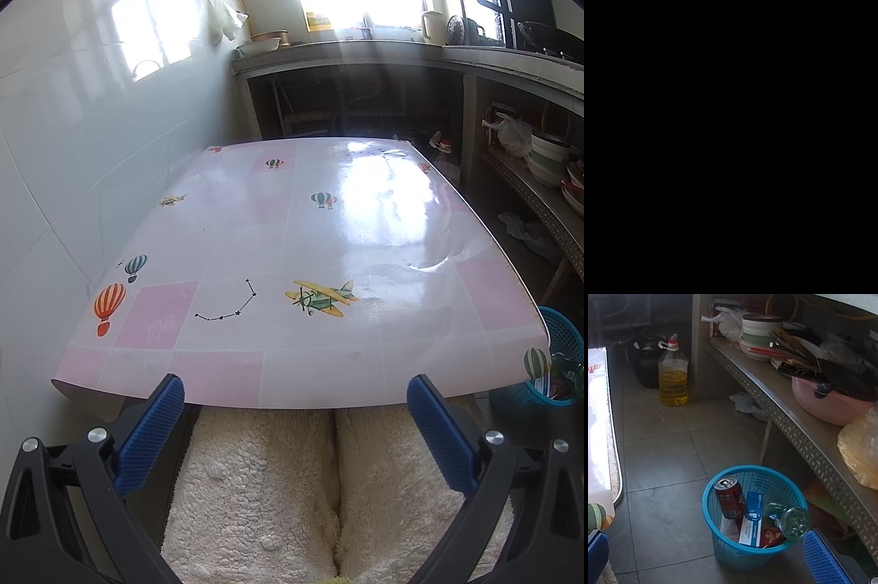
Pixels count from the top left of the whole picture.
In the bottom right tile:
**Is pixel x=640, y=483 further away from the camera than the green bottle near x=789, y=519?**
Yes

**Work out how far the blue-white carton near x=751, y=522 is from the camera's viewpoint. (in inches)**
That's 21.8 in.

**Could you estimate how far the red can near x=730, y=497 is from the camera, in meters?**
0.544 m, roughly.

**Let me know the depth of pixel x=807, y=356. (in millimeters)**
Roughly 655 mm from the viewpoint.

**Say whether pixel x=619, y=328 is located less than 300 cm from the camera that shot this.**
Yes

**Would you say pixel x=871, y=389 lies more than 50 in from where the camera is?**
No

